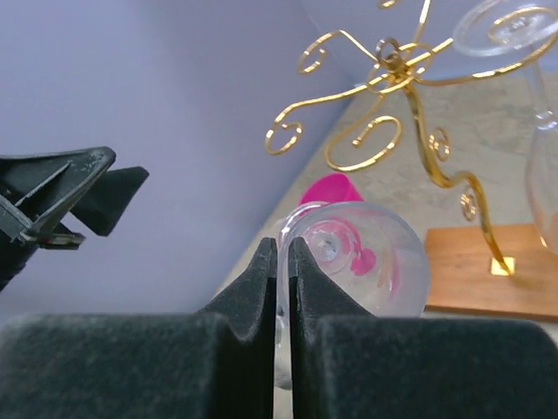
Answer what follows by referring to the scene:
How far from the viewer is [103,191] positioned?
0.379m

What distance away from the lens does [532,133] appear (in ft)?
1.902

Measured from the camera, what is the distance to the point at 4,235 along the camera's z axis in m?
0.321

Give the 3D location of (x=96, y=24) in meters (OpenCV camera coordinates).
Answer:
(-0.311, -0.315, 0.667)

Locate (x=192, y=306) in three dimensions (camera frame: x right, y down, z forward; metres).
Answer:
(-0.184, 0.207, 0.847)

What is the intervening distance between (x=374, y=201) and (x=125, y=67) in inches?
19.86

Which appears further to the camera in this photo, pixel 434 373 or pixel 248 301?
pixel 248 301

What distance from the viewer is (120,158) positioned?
28.33 inches

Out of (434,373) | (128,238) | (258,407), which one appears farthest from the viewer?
(128,238)

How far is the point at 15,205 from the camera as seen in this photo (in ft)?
0.953

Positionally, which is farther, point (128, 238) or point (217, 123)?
point (217, 123)

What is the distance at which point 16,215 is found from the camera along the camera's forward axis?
0.288 metres

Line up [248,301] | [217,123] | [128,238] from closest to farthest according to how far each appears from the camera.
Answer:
[248,301] < [128,238] < [217,123]

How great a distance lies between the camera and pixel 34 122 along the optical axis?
64.5cm

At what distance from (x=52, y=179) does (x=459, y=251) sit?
0.472 m

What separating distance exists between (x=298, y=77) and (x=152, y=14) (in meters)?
0.344

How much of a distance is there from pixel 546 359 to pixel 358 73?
1024 mm

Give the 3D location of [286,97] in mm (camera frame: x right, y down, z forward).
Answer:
(16, -256, 900)

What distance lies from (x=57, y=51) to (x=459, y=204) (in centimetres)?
68.7

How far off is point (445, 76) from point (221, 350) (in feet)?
2.932

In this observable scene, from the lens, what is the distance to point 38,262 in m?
0.669

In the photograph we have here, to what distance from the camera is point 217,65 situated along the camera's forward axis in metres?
0.796

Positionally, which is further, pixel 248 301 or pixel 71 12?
pixel 71 12
